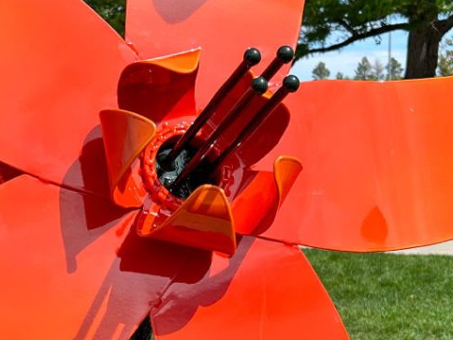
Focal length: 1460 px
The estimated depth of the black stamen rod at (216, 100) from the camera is 1.98 m.
